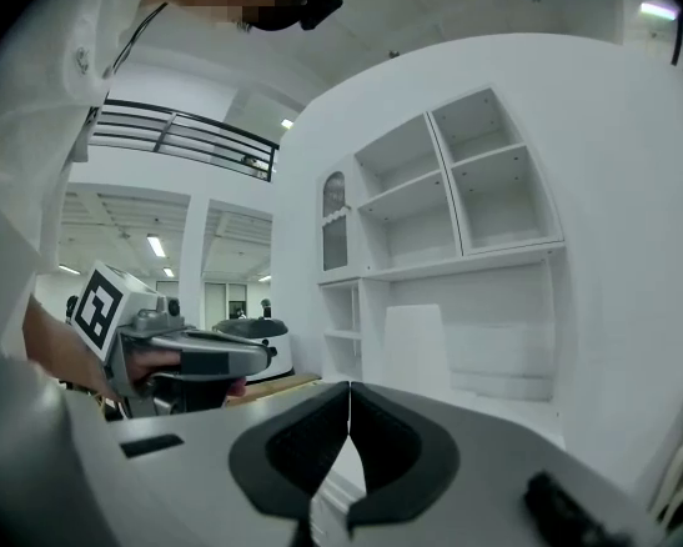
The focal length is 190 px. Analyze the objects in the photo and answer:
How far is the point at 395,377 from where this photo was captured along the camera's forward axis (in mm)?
330

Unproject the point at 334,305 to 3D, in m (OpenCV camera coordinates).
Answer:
(-0.042, 0.174, 1.018)

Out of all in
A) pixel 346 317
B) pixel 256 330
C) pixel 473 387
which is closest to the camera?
pixel 473 387

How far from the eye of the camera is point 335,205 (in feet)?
3.120

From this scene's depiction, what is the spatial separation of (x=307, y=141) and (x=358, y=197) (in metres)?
1.554

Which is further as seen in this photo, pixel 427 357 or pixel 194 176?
pixel 194 176

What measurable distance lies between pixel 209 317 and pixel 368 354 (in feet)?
14.704

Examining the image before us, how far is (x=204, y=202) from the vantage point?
1.822 meters

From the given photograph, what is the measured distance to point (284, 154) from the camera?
235.3cm

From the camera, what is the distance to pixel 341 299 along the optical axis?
1.060 m

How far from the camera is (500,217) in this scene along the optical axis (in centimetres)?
60.2

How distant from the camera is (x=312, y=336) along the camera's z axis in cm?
141.1

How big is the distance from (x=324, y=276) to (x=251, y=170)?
2.466 metres

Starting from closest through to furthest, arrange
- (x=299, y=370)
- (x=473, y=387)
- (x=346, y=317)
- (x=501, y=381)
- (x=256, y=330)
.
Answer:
(x=501, y=381)
(x=473, y=387)
(x=346, y=317)
(x=256, y=330)
(x=299, y=370)

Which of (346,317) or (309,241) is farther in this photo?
(309,241)

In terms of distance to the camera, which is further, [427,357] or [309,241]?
[309,241]

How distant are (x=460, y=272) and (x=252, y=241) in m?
3.610

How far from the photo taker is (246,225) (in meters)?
2.901

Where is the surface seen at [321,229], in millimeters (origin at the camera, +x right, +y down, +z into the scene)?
(-108, -241, 1012)

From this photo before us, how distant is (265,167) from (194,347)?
3.246 m

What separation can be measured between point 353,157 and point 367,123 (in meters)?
0.609

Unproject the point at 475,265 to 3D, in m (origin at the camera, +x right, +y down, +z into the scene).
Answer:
(0.454, -0.035, 0.561)

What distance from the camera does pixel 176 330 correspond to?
155 millimetres
